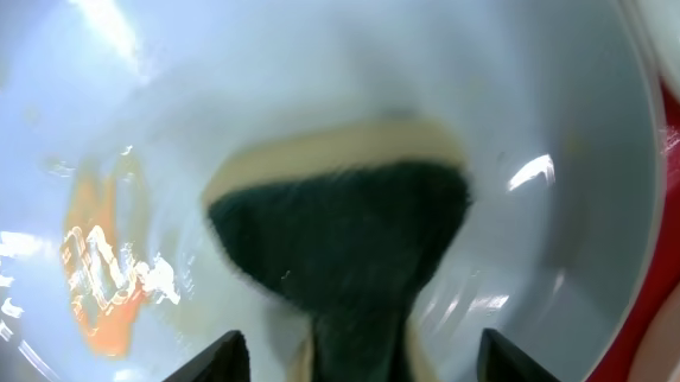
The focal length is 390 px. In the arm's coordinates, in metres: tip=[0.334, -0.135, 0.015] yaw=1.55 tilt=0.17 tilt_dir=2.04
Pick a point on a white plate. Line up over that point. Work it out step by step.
White plate: pixel (158, 82)
Going straight down, the gripper lands at: (359, 350)
Offset right in the image ≈ -0.043 m
Offset up in the image ≈ 0.062 m
Image right, in the arm's axes = (cos(yaw), sin(yaw)) = (cos(1.55), sin(1.55)) = (0.021, 1.000)
Image up, in the arm's axes = (-sin(yaw), cos(yaw)) = (-1.000, 0.021)
Move = offset right × image right + offset up × image up = -0.043 × (0.021, 1.000) + 0.062 × (-1.000, 0.021) = (-0.063, -0.042) m
Goal = tip + move = (0.334, -0.135) + (-0.063, -0.042) = (0.271, -0.177) m
Length of the move = √((-0.063)² + (-0.042)²) = 0.076 m
Lined up already (within 0.02 m)? 0.076 ≥ 0.02, so no
